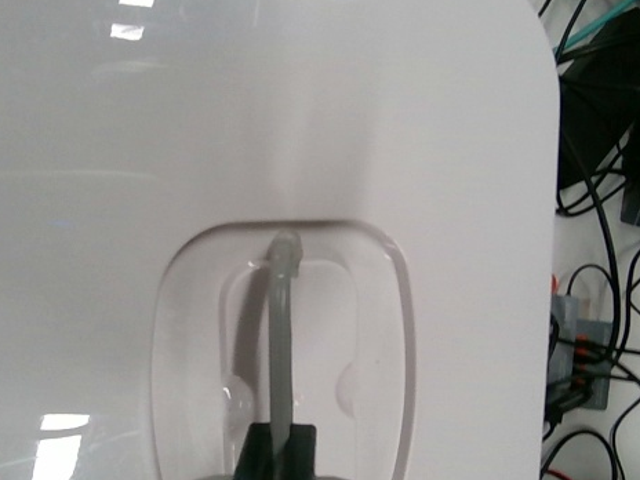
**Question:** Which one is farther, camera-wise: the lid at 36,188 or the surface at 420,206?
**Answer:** the surface at 420,206

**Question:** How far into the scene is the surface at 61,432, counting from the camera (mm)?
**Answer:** 172 millimeters

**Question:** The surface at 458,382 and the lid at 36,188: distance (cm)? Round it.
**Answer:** 17 centimeters

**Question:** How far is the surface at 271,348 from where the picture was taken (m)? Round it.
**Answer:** 0.16 meters

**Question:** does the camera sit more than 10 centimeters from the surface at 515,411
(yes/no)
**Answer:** yes

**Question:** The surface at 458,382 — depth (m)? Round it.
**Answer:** 0.22 meters

